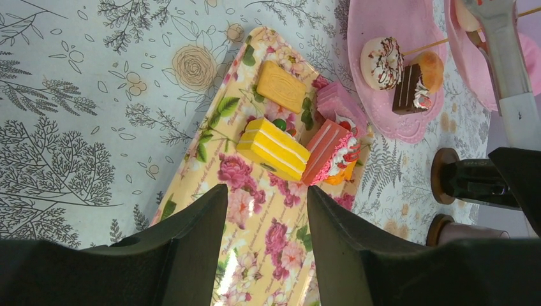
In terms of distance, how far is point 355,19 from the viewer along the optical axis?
13.48 inches

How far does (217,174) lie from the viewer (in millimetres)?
245

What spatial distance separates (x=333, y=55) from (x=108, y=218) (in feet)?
0.967

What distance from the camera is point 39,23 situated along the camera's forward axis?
0.175m

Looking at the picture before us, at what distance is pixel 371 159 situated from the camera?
0.389 metres

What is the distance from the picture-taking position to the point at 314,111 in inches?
12.36

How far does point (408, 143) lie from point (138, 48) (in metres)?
0.369

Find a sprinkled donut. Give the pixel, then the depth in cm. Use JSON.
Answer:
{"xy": [381, 62], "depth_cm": 33.5}

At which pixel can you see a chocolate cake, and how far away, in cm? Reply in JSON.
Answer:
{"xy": [408, 89], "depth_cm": 39.6}

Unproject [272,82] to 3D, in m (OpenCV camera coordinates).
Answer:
(0.001, -0.072, 0.269)

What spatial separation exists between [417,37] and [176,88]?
16.22 inches

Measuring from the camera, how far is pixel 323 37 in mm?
327

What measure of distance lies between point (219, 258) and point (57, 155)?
0.149 metres

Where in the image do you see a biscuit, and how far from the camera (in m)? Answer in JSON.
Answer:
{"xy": [282, 86], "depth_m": 0.276}

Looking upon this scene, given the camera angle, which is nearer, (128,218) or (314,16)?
(128,218)

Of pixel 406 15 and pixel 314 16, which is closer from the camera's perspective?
pixel 314 16

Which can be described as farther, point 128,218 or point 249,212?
point 249,212

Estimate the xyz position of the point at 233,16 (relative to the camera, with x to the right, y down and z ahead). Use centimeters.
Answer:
(-3.6, -13.1, 25.6)

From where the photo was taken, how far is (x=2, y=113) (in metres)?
0.165

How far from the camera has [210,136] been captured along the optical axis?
0.791 feet

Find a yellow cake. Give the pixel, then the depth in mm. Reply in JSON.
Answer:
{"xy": [273, 148], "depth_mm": 246}

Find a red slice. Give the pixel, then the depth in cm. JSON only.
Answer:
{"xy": [328, 151], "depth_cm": 27.6}
